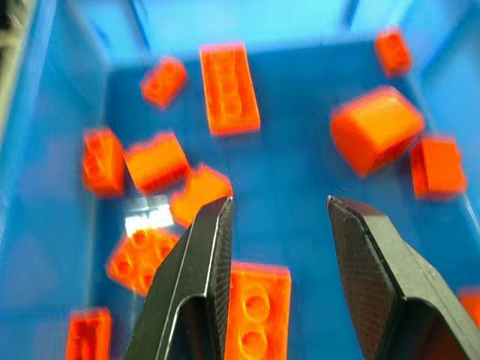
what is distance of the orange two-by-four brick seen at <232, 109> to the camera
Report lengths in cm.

19.7 centimetres

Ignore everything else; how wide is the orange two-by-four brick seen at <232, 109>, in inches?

1.3 inches

